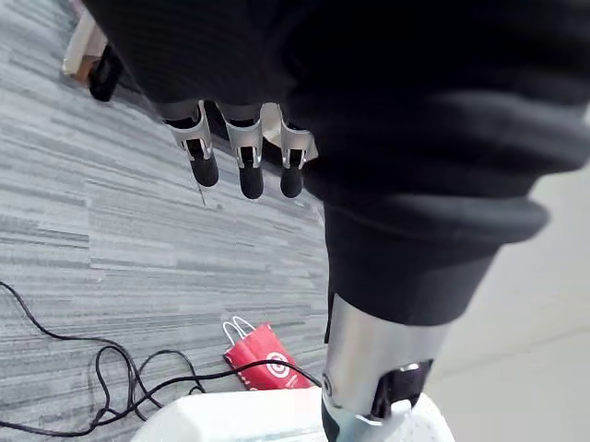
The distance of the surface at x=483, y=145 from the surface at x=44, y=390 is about 0.742 m.
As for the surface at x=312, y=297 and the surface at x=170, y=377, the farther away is the surface at x=312, y=297.
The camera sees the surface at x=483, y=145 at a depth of 0.049 m.
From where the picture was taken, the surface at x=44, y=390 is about 0.500 m away.
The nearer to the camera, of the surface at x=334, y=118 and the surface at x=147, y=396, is the surface at x=334, y=118.
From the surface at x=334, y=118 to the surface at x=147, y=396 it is 0.749 m.
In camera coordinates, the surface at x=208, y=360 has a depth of 0.741 m.
